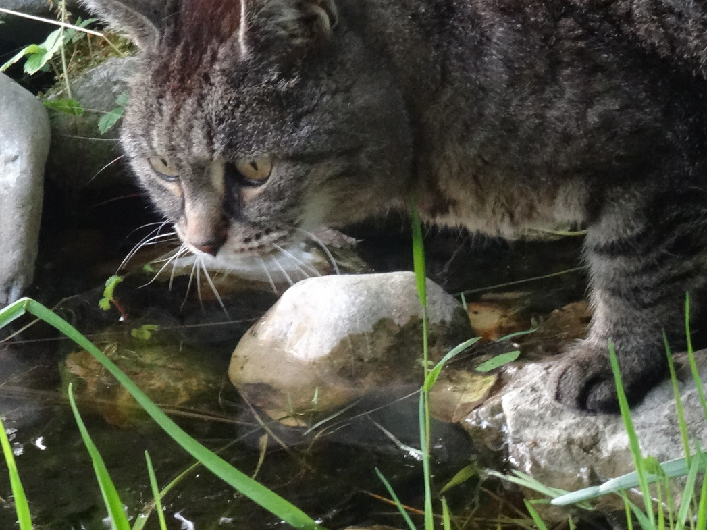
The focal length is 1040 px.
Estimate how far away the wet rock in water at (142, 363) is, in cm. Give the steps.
Edge pixels: (81, 405), (216, 357)
Real span: about 35.1 cm
Span in the image = sqrt((216 - 81)^2 + (405 - 357)^2) = 143 px
Depth = focal length * real span / span in the image = 1040 * 35.1 / 143 = 255.3 cm
